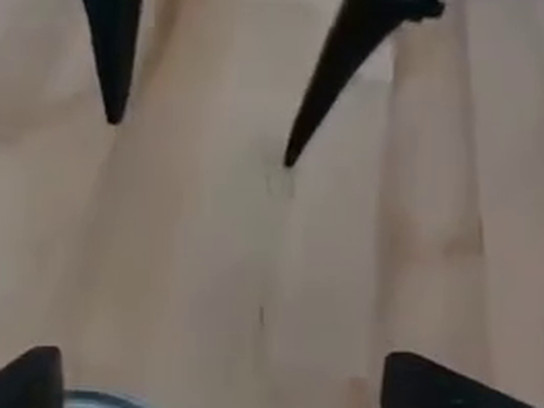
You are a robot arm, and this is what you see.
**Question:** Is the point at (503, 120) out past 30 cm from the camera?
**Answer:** Yes

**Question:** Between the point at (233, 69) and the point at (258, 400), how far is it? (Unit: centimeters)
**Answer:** About 19.9 cm.

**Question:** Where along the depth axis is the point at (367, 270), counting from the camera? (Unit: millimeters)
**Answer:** 313 mm from the camera.

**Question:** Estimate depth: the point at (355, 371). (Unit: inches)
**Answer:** Around 11.0 in.

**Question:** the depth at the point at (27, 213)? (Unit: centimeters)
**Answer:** Roughly 30.0 cm.

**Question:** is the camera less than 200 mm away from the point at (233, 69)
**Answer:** No

